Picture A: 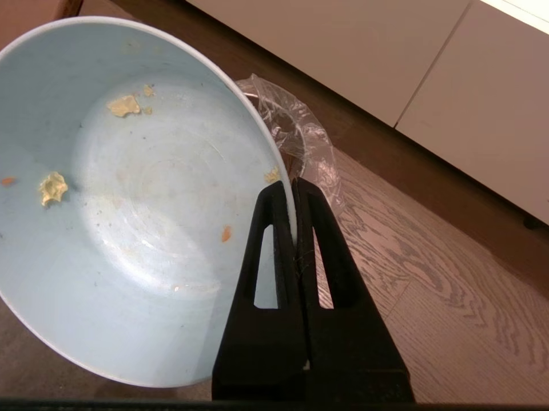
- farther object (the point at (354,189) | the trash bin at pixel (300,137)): The point at (354,189)
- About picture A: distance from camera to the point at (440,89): 24.3 inches
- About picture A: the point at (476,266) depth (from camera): 30.5 inches
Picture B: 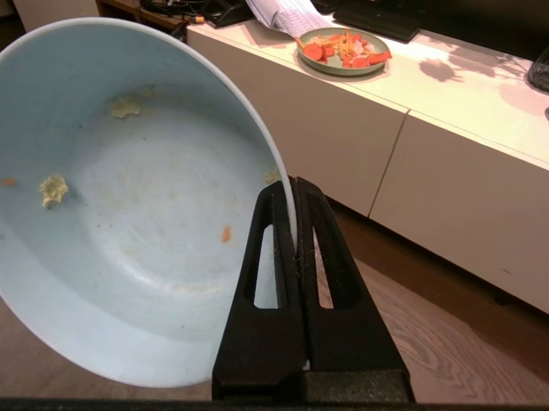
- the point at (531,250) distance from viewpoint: 27.3 inches
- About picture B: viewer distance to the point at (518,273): 29.1 inches
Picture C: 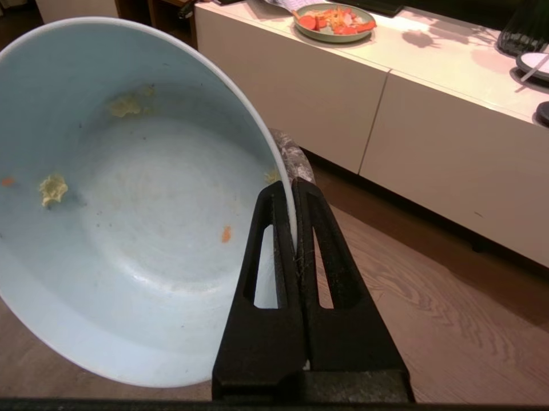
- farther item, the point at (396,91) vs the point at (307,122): The point at (307,122)
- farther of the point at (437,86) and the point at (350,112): The point at (350,112)
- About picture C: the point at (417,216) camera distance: 42.2 inches
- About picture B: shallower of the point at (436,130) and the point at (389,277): The point at (436,130)
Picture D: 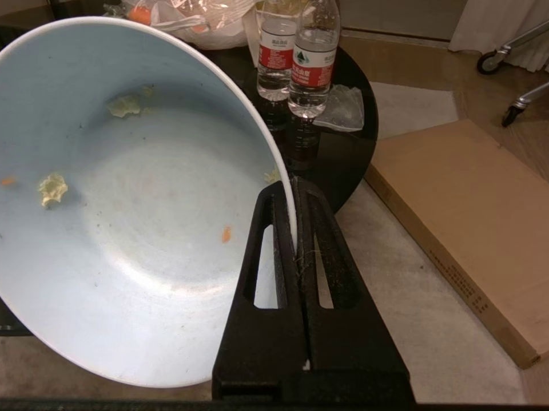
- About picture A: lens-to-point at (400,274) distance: 29.8 inches
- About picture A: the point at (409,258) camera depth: 30.4 inches
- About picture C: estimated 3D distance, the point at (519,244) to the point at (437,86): 15.8 inches
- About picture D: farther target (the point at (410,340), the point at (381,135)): The point at (381,135)
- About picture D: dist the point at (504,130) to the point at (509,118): 1.9 inches
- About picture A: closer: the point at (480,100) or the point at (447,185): The point at (480,100)
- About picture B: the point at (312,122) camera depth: 32.9 inches
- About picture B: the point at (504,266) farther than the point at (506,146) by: 4.8 inches
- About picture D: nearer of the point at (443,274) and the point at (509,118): The point at (443,274)
